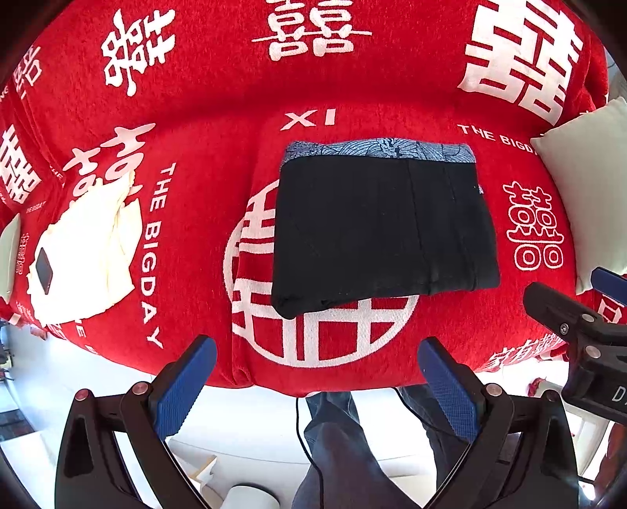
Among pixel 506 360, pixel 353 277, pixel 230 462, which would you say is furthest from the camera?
pixel 230 462

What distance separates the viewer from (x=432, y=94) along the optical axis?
1.119 feet

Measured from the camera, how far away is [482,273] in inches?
9.02

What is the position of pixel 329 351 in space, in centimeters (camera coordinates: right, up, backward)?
(1.9, -11.4, -31.2)

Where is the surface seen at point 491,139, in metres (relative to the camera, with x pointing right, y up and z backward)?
(0.363, 0.261, -0.351)

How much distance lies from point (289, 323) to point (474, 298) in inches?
10.49

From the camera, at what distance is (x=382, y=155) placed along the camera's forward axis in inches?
10.48

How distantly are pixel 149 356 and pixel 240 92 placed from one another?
508mm

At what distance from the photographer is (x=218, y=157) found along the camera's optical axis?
38.7 cm

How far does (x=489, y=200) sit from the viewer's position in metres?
0.319

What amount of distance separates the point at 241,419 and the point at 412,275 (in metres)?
0.897

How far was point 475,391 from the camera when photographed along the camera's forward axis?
6.3cm

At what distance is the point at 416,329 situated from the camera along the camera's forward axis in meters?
0.299

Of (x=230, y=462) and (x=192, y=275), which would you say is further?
(x=230, y=462)

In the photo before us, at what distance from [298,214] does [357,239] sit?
7.0cm

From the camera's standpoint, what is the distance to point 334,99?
0.386 m

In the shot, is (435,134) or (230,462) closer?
(435,134)

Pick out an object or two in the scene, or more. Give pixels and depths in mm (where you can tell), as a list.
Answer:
- cream cloth [86,250]
- red sofa seat [196,219]: 356 mm
- black pants [383,230]: 253 mm
